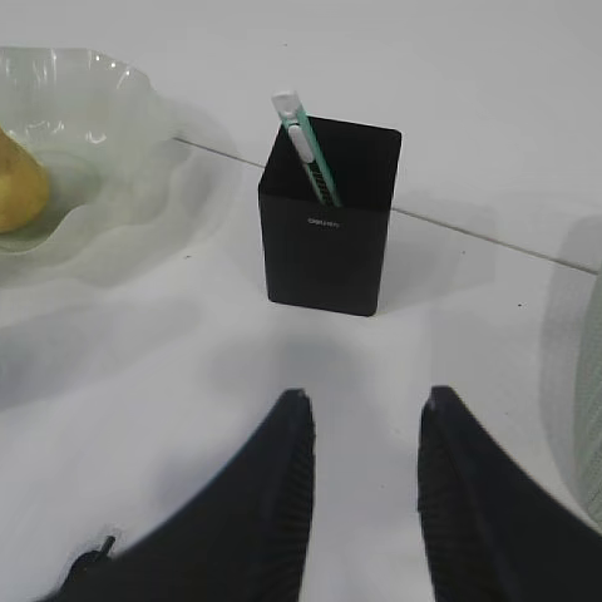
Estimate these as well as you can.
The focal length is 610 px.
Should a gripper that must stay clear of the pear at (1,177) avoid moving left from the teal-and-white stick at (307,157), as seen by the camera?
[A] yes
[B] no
[A] yes
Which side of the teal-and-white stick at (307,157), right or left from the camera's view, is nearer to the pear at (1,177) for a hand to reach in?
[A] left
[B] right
[A] left
